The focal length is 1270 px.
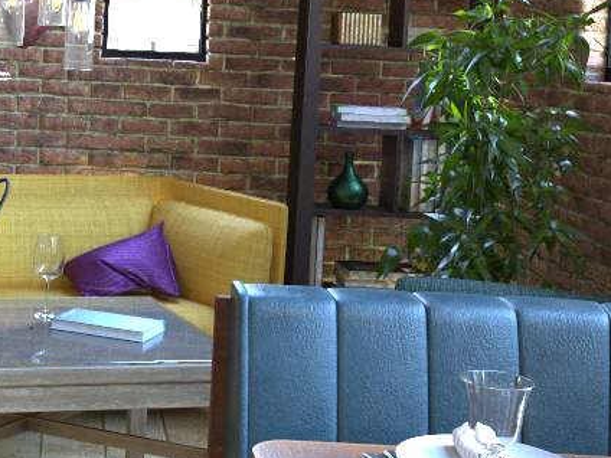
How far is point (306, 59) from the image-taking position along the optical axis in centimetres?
483

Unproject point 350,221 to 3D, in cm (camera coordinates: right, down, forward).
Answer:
(17, -4, 513)

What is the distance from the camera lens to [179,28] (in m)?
5.02

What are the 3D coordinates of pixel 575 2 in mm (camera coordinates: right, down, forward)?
(885, -765, 4466)

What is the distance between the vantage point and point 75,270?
4.48m

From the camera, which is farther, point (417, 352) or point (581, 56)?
point (581, 56)

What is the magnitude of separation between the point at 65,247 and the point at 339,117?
43.7 inches

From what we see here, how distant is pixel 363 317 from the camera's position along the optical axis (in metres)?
2.52

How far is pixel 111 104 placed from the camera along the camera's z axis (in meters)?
4.89

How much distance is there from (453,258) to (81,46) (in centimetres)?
127

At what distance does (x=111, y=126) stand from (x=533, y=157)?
5.61 feet

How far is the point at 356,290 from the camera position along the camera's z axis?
2.62 metres

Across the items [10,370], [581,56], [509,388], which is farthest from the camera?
[581,56]

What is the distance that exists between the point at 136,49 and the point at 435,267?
1.67 meters

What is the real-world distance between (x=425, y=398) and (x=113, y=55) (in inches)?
110

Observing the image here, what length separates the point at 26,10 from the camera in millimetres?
4721

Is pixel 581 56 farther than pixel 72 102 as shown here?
No

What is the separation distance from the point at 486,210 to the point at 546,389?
1344 mm

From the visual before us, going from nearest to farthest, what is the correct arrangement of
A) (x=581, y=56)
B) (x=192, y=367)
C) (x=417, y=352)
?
(x=417, y=352), (x=192, y=367), (x=581, y=56)

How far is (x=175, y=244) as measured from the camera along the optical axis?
181 inches

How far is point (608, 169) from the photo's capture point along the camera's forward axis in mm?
4209

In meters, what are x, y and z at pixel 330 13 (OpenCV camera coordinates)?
(0.10, -0.83, 4.99)
